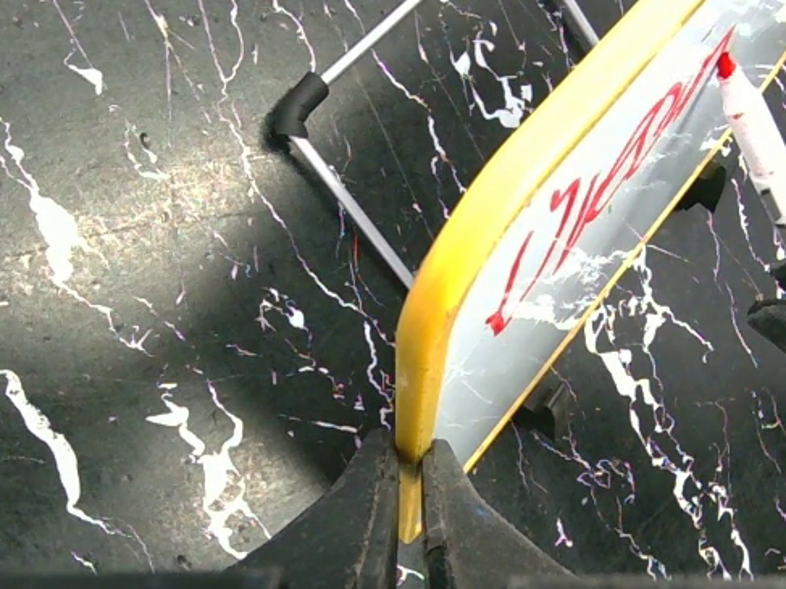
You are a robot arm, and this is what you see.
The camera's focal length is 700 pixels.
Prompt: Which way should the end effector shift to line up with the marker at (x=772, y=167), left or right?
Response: Going by the photo, right.

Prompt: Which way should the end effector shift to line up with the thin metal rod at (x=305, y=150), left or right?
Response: Going by the photo, left.

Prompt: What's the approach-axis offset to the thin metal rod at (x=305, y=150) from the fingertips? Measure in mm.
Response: The thin metal rod at (x=305, y=150): 144 mm.

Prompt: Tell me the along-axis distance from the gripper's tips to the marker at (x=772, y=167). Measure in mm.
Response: It's 57 mm.

